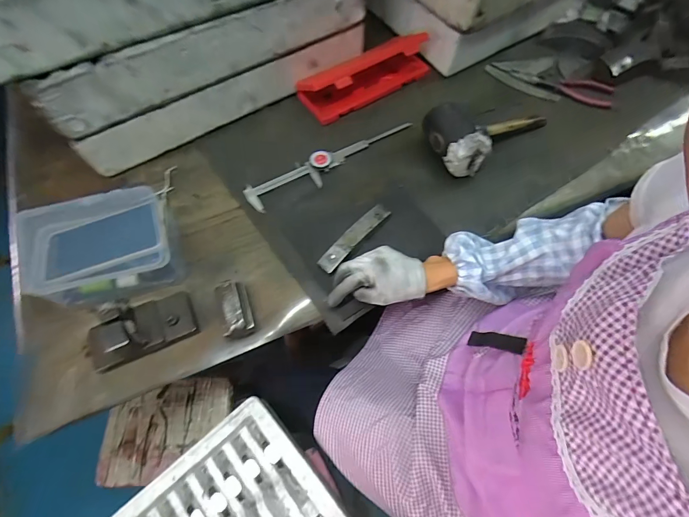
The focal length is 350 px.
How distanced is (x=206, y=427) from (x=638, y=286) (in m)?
0.86

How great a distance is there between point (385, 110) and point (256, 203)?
0.34 m

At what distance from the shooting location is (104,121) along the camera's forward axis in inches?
20.57

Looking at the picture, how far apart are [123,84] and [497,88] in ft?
2.21

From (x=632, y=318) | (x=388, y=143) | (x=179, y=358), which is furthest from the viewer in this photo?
(x=388, y=143)

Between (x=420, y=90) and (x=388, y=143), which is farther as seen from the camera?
(x=420, y=90)

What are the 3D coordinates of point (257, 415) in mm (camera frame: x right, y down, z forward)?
(-143, 259, 573)

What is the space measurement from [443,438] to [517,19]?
0.79m

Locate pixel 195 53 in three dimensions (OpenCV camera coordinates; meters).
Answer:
(-0.221, -0.304, 0.515)

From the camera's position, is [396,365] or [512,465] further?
[396,365]

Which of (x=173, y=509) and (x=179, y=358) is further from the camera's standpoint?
(x=173, y=509)

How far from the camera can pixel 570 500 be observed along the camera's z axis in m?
0.23

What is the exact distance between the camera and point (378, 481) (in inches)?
19.74

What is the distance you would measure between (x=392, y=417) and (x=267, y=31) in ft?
2.07

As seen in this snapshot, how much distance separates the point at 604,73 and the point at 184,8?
826 millimetres

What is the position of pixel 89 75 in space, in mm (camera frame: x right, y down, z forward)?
(-341, -245, 465)

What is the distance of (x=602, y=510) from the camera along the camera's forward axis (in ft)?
0.69

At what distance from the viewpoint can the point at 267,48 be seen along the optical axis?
567 mm

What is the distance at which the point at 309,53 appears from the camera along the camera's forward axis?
2.086ft

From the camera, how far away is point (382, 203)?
558 millimetres

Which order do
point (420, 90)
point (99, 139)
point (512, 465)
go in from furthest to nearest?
point (420, 90) → point (99, 139) → point (512, 465)

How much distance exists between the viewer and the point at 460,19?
61.4cm

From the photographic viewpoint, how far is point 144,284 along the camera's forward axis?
0.51 meters
